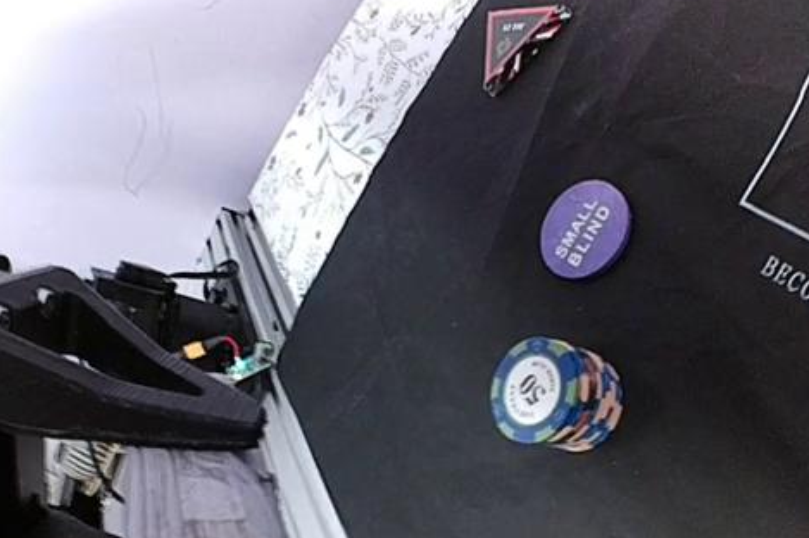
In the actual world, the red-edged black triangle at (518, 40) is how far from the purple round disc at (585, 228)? 13.8 cm
